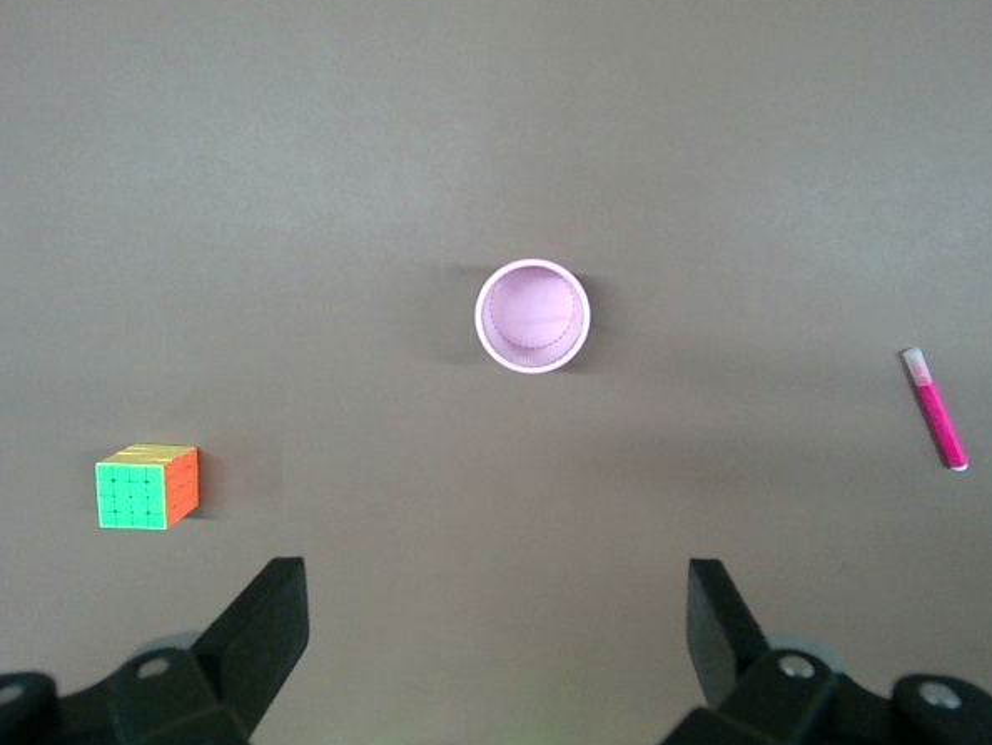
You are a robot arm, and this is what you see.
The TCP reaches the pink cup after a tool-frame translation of 3 millimeters to the right, 69 millimeters up and 443 millimeters forward.
